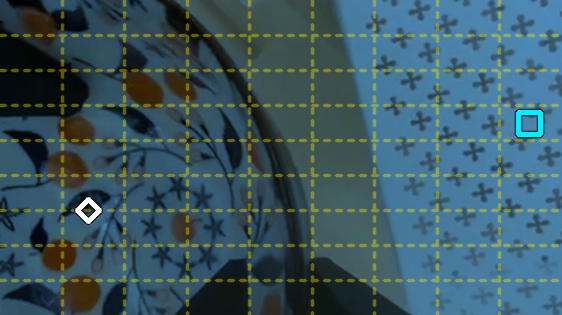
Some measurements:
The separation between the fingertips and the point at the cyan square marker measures 12 cm.
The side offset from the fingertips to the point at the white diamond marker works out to 6 cm to the left.
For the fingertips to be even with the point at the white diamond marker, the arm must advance 5 cm.
